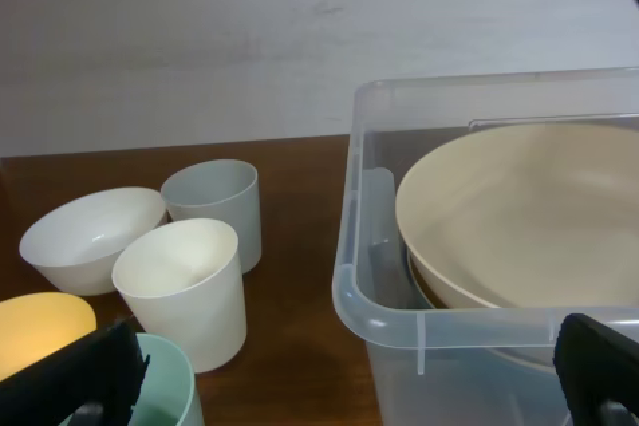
The container seen at (x=449, y=383) is the destination. Which way should the white bowl seen at (x=77, y=239) be pushed: left or right? Answer: right
Which vertical direction, in this photo, should the gripper move to close the distance between itself and the container seen at (x=449, y=383)? Answer: down
In this wrist-camera image, is the white bowl seen at (x=77, y=239) farther from the camera than the container seen at (x=449, y=383) or closer to it? Answer: farther
If the robot picked up the container seen at (x=449, y=383), which way would it have to carry it in the image to reach the white bowl seen at (x=77, y=239), down or up? Answer: up
